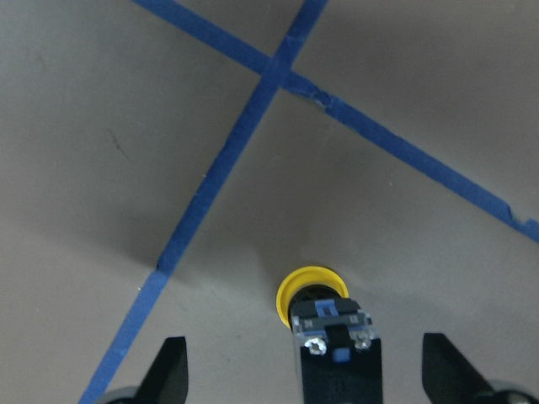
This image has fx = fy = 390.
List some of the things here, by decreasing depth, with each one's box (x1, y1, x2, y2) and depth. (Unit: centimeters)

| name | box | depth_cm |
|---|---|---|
| yellow ring | [276, 266, 349, 328] | 21.0 |
| blue tape | [284, 72, 539, 242] | 19.8 |
| blue tape | [79, 0, 327, 404] | 19.4 |
| blue tape | [134, 0, 270, 74] | 18.7 |

